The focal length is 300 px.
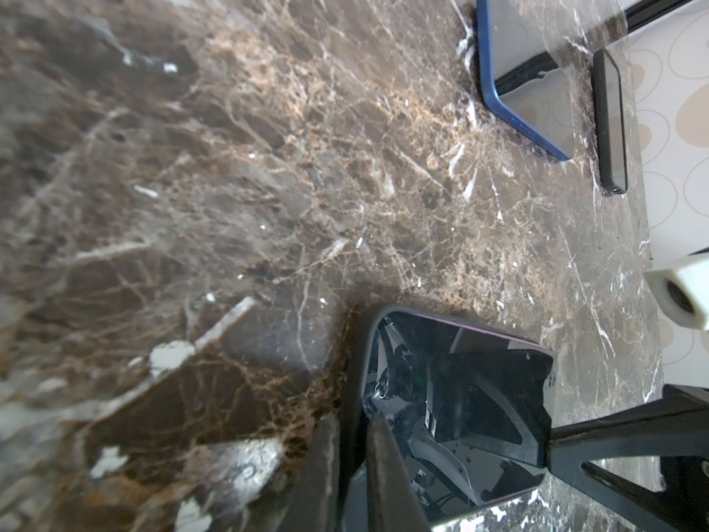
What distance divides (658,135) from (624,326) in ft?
1.358

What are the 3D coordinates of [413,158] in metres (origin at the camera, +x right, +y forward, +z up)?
(0.027, 0.138, 0.046)

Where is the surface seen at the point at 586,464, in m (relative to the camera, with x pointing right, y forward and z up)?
(0.126, 0.165, -0.102)

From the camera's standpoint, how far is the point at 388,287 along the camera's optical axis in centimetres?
12.1

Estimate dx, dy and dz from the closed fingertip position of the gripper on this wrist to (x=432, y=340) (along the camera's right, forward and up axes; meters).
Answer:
(0.033, 0.023, 0.024)

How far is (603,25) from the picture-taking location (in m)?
0.410

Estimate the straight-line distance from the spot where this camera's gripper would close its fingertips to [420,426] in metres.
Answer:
0.033

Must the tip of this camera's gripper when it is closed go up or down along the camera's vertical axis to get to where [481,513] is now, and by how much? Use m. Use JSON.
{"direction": "down", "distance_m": 0.062}

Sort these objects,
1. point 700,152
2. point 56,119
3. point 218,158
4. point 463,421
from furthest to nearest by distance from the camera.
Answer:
point 700,152, point 463,421, point 218,158, point 56,119

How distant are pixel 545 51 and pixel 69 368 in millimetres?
352

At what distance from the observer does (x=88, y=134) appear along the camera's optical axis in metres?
0.067

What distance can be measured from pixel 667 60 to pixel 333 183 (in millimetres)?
776

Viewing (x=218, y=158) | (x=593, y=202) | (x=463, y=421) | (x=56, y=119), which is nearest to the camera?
(x=56, y=119)

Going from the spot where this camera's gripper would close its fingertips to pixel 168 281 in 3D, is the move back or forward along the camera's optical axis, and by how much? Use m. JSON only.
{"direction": "back", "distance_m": 0.020}

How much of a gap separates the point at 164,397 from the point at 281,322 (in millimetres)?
34

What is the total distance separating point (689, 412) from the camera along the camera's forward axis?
154 mm

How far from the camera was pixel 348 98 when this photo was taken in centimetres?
11.6

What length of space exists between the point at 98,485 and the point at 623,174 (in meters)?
0.498

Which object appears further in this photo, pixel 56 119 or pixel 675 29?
pixel 675 29

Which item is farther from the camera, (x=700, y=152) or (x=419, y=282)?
(x=700, y=152)

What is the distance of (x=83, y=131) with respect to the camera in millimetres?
66

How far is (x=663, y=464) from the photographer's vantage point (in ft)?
0.530

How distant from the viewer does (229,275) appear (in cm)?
8.4

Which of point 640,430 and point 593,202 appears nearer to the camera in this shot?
point 640,430

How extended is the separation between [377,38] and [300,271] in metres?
0.103

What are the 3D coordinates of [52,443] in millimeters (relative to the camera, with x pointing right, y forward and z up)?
(-62, 60, -34)

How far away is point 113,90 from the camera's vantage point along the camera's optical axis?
70 mm
